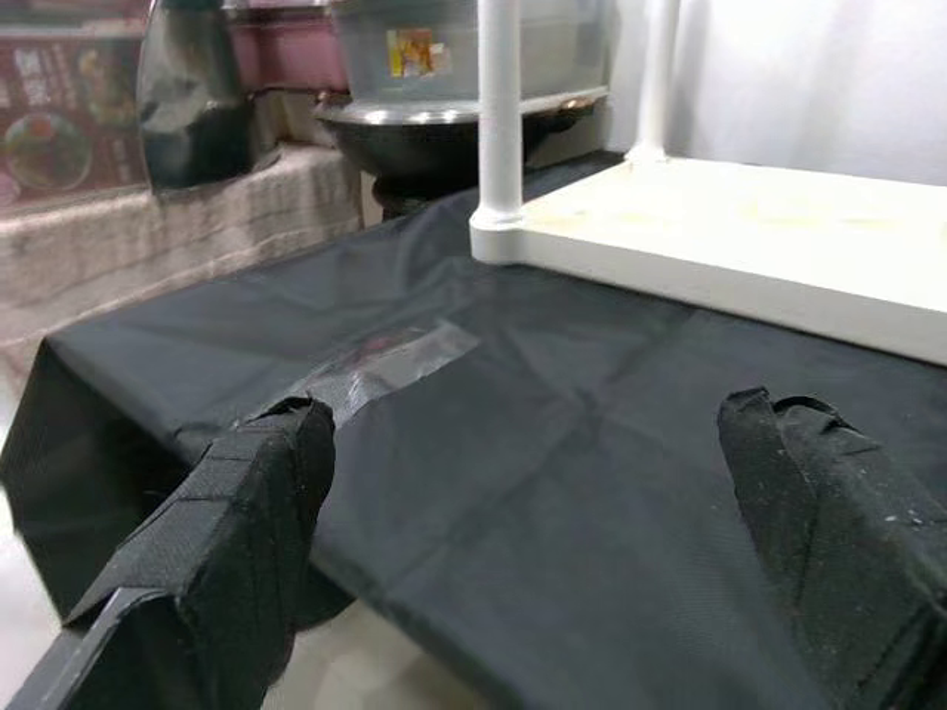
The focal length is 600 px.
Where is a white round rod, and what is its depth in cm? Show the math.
Location: (500, 124)
Opposite edges: (480, 115), (520, 115)
Apparent span = 520 - 480 = 40 px
Physical span: about 3.2 cm
Distance = focal length * physical span / apparent span = 600 * 3.2 / 40 = 48.0 cm
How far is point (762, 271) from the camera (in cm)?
43.3
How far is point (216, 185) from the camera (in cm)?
82.8
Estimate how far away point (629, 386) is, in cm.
35.9
